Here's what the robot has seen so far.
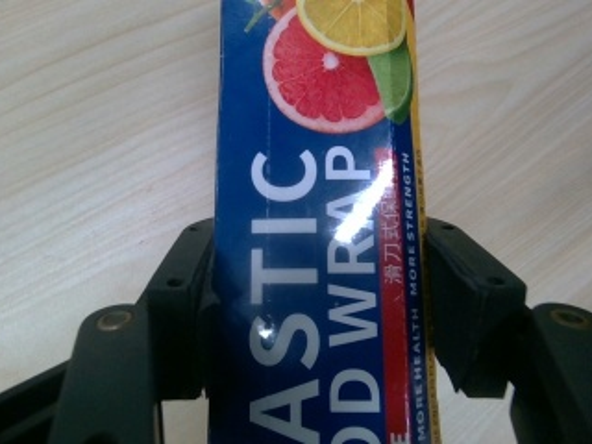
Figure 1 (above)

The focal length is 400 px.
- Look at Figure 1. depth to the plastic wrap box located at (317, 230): 8 centimeters
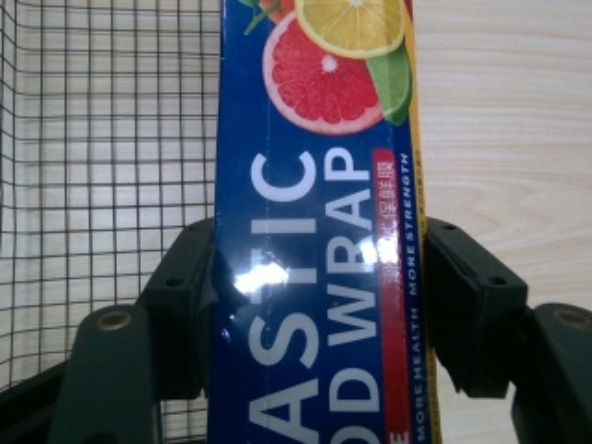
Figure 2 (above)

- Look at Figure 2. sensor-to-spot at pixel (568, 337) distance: 6 centimeters
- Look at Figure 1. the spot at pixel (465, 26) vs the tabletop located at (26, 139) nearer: The tabletop located at (26, 139)
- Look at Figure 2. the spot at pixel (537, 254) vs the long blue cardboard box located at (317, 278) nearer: The long blue cardboard box located at (317, 278)
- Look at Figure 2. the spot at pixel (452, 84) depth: 27 centimeters
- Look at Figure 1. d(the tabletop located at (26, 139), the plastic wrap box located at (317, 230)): 19 centimeters
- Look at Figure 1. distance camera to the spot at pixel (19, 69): 20 centimeters
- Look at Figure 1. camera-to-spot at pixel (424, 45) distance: 25 centimeters
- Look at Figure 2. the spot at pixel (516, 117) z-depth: 28 centimeters
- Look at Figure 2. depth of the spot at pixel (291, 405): 7 centimeters
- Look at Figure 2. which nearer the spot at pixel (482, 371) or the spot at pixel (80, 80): The spot at pixel (482, 371)
